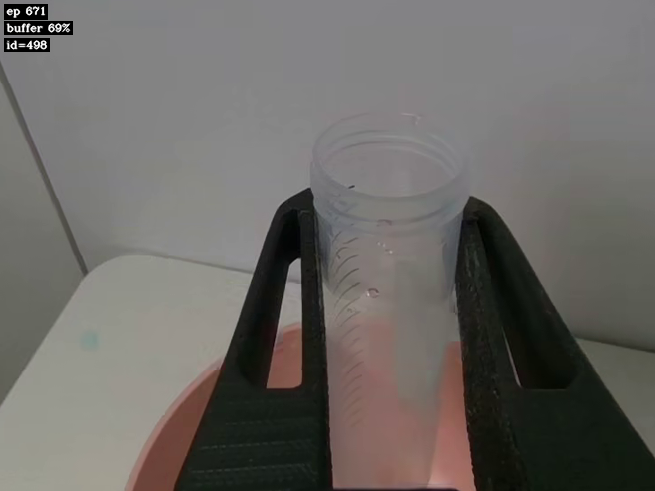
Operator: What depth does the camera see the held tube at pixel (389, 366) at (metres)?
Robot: 0.129 m, roughly.
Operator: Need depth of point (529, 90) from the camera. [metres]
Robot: That's 0.211 m.
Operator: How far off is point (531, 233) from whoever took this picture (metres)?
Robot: Roughly 0.265 m from the viewpoint.
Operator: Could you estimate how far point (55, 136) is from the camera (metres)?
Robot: It's roughly 0.271 m from the lens.
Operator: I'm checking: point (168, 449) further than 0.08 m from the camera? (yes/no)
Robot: yes
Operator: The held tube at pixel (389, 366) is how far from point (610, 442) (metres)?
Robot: Around 0.063 m.
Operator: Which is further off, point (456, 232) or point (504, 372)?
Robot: Looks like point (456, 232).
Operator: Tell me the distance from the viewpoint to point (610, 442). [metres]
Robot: Roughly 0.069 m.
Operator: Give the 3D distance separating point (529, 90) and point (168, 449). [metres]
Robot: I get 0.179 m.
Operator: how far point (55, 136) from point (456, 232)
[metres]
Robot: Approximately 0.224 m.
